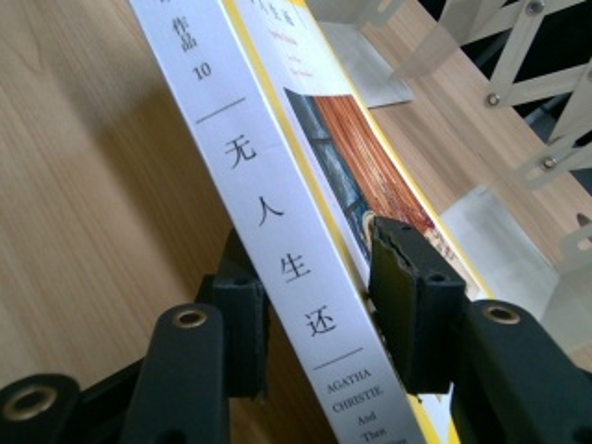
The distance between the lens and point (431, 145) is 12 inches.
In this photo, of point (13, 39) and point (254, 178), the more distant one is point (13, 39).
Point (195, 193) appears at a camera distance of 6 inches.
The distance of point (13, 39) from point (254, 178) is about 5 inches.
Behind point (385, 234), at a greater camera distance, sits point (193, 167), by 3 inches.
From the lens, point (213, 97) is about 3 inches away.
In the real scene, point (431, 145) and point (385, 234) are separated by 9 inches, point to point.
